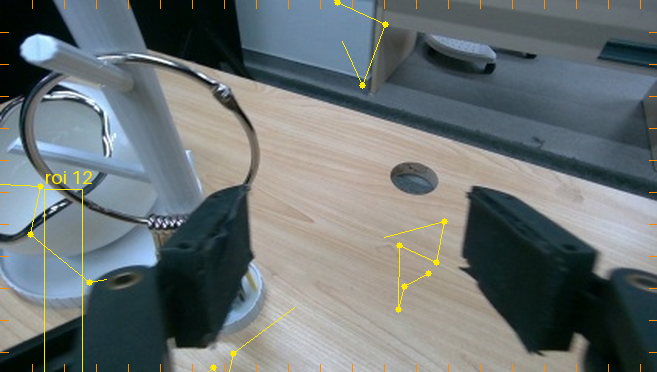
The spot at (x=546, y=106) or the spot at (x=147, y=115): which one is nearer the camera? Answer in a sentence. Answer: Of the spot at (x=546, y=106) and the spot at (x=147, y=115), the lower depth value goes to the spot at (x=147, y=115).
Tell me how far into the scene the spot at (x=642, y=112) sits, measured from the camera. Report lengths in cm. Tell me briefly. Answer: The spot at (x=642, y=112) is at a depth of 153 cm.
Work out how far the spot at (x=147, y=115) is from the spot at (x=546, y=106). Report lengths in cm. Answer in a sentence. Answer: A straight line from the spot at (x=147, y=115) to the spot at (x=546, y=106) would be 183 cm long.
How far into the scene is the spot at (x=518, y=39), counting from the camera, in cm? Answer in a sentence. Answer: From the lens, the spot at (x=518, y=39) is about 121 cm away.
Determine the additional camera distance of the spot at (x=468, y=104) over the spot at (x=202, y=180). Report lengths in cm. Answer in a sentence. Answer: The depth of the spot at (x=468, y=104) exceeds that of the spot at (x=202, y=180) by 121 cm.
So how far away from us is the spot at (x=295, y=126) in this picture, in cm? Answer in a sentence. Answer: The camera is separated from the spot at (x=295, y=126) by 43 cm.
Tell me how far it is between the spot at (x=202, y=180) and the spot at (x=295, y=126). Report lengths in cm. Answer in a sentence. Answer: From the spot at (x=202, y=180) to the spot at (x=295, y=126) it is 13 cm.
